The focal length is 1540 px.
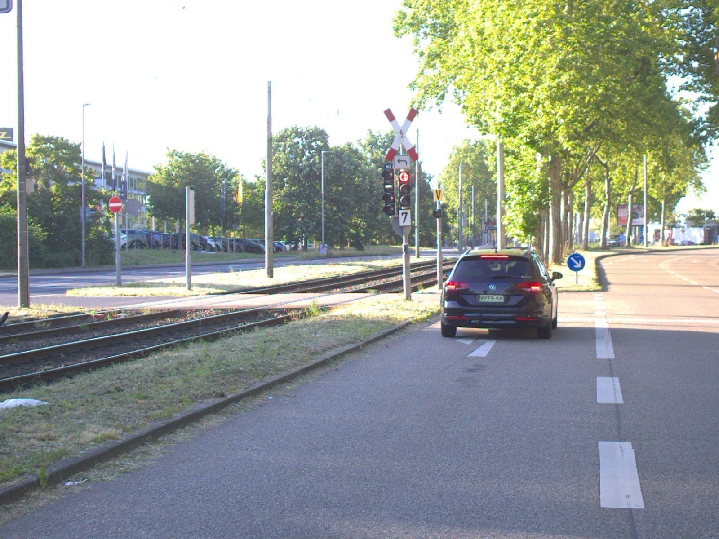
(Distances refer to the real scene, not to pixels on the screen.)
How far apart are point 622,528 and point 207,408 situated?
5620 mm

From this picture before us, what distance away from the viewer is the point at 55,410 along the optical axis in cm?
1259

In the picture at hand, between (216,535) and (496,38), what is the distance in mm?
59240

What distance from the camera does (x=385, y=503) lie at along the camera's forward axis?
9179 mm

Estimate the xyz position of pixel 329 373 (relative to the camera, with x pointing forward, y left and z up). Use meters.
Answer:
(18.21, 0.35, -1.22)

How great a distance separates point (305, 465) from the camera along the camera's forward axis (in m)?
10.7

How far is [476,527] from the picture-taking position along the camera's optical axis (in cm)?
835

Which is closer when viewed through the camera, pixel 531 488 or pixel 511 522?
pixel 511 522

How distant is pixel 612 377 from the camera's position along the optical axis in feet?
59.3

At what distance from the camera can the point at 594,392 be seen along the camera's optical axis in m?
16.2

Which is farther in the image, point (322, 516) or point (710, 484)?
point (710, 484)

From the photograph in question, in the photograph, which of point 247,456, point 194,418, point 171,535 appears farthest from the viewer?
point 194,418

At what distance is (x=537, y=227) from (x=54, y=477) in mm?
51366

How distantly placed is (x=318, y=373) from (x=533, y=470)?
7414 mm

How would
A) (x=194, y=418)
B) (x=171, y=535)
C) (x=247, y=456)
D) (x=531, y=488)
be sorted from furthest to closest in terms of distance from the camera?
(x=194, y=418) > (x=247, y=456) > (x=531, y=488) > (x=171, y=535)

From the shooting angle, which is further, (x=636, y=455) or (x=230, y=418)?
(x=230, y=418)

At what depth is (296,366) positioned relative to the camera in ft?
57.7

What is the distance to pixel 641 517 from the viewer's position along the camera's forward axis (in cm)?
879

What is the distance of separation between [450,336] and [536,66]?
117 ft

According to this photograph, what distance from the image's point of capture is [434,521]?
8.54 meters

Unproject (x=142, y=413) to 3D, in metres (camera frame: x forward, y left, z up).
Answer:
(12.40, 1.75, -1.16)

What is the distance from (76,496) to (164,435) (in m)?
2.28

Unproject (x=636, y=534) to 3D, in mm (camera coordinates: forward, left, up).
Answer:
(8241, -1479, -1409)
